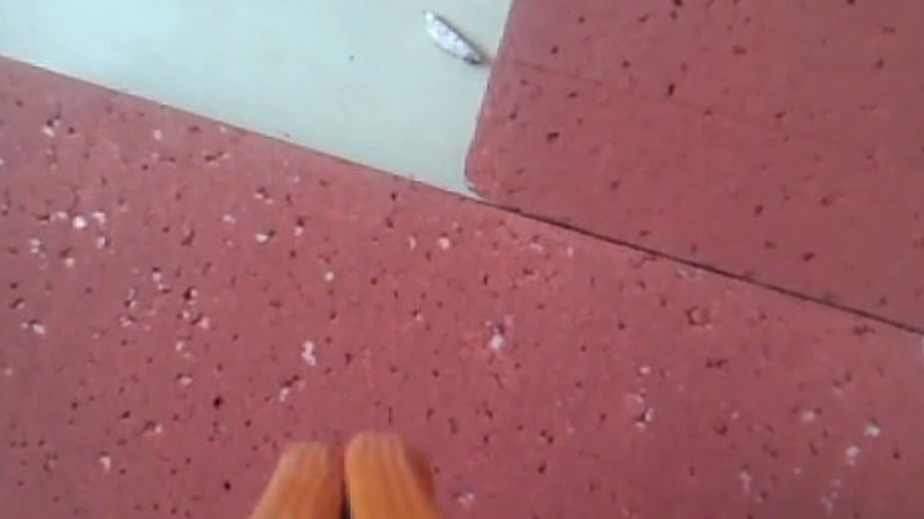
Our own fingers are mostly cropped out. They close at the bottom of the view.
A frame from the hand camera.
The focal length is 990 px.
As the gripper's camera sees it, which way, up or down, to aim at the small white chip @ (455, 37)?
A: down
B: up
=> B
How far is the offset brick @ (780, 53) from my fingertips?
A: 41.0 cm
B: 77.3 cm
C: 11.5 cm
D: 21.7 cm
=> C
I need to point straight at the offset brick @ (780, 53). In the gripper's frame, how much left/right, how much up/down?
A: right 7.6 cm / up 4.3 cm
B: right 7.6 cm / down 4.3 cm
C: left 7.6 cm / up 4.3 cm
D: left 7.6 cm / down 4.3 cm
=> A
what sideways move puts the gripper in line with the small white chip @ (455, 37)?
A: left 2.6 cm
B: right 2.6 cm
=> B
